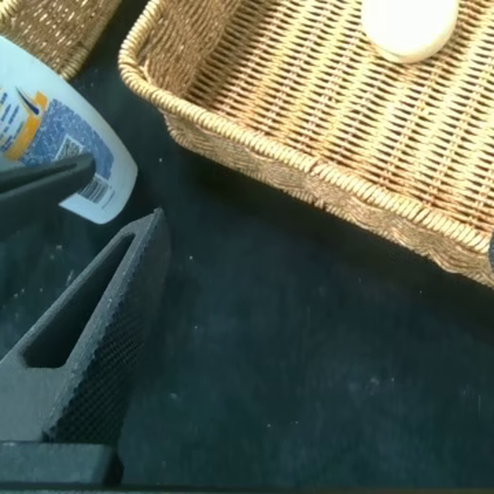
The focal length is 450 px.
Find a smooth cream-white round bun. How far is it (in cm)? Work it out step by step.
Position in the image: (406, 25)
Endpoints: (364, 31), (453, 31)
Size in pixels = 453 - 364 = 89 px
Physical size: about 5.3 cm
Depth = focal length * physical size / size in pixels = 450 * 5.3 / 89 = 26.8 cm
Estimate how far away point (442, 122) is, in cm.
27.8
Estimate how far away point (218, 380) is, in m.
0.267
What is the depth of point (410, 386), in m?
0.249
